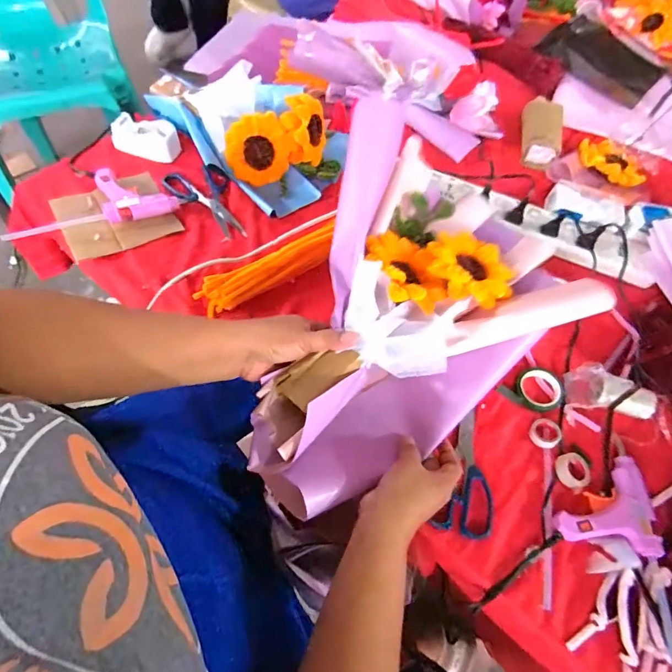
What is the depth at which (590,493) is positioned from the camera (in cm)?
48.3

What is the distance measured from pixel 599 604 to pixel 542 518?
88mm

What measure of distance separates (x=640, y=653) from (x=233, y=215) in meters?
0.722

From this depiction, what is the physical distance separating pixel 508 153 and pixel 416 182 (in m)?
0.322

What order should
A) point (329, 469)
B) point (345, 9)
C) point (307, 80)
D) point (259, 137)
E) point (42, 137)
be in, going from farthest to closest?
point (42, 137) → point (345, 9) → point (307, 80) → point (259, 137) → point (329, 469)

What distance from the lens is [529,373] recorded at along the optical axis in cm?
54.8

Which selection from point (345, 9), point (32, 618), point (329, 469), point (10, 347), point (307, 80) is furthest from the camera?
point (345, 9)

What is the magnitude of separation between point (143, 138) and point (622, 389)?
0.784m

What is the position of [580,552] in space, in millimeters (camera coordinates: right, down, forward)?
(257, 228, 450)

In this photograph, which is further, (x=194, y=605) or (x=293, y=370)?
(x=293, y=370)

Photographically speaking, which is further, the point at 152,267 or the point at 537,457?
the point at 152,267

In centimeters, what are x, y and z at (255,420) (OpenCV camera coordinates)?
(-8.4, 8.7, 44.6)

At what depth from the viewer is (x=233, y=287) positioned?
0.550 metres

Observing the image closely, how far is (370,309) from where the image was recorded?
0.446 metres

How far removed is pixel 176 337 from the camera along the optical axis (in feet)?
1.303

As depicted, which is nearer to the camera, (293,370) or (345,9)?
(293,370)

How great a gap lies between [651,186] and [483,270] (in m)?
0.477

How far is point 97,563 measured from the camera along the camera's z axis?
23.3cm

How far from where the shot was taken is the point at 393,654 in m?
0.328

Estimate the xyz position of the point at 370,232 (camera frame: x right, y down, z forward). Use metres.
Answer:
(0.042, -0.123, 0.508)

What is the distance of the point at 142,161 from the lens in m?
0.708

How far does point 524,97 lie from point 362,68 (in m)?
0.372

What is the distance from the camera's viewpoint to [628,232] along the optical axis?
2.188 ft
